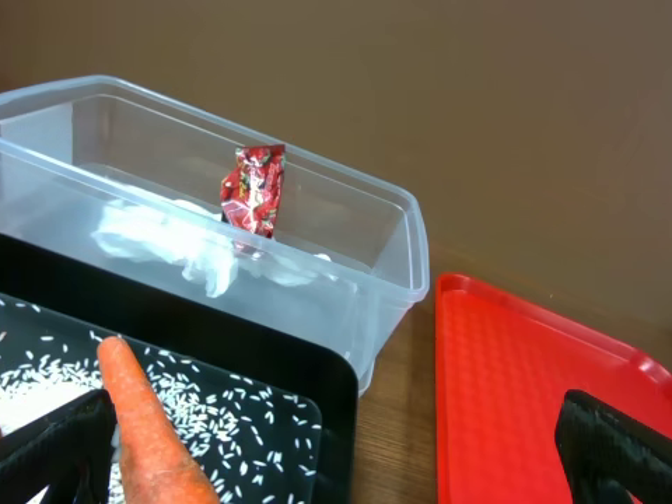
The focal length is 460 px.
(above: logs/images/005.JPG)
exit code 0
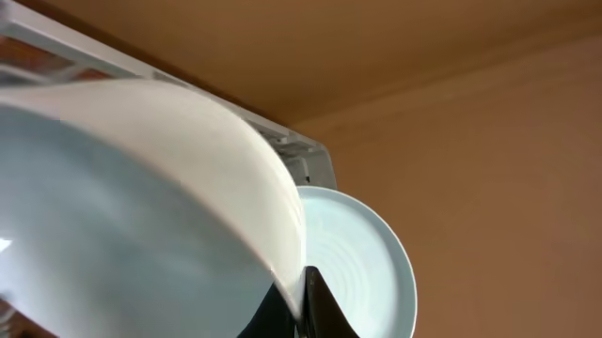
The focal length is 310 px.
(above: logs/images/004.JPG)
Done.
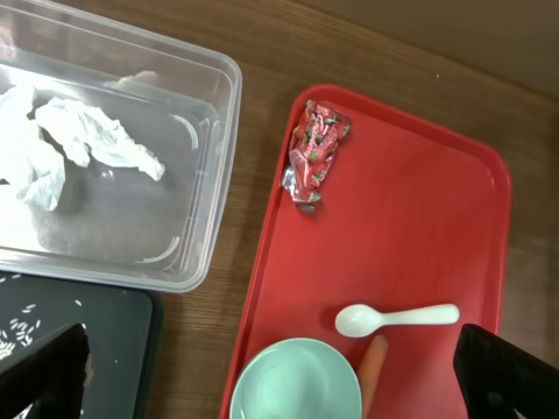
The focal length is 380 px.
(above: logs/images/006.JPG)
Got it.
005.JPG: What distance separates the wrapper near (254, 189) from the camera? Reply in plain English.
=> 0.412 metres, roughly.
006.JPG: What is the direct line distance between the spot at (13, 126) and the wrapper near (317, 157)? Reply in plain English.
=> Looks like 0.276 metres.
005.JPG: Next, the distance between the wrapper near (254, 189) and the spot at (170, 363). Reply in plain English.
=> My estimate is 0.176 metres.
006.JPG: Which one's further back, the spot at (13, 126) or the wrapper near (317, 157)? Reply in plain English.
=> The wrapper near (317, 157) is more distant.
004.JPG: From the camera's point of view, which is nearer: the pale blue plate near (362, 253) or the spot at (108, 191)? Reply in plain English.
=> the spot at (108, 191)
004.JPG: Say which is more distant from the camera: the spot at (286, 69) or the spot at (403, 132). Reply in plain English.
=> The spot at (403, 132) is deeper.
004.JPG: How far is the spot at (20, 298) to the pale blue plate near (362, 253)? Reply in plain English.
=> roughly 0.227 metres
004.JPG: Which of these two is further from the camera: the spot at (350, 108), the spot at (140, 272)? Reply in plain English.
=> The spot at (350, 108) is further away.
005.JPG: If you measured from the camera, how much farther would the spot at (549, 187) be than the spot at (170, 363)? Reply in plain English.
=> The gap is 0.280 metres.
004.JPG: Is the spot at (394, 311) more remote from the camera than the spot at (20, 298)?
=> yep
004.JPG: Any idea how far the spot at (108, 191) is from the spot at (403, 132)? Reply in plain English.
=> Best guess: 0.414 metres.
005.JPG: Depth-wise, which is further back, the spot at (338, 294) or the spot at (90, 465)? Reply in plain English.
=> The more distant is the spot at (338, 294).
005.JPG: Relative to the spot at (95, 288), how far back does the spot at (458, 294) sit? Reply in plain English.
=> It's 0.226 metres deeper.
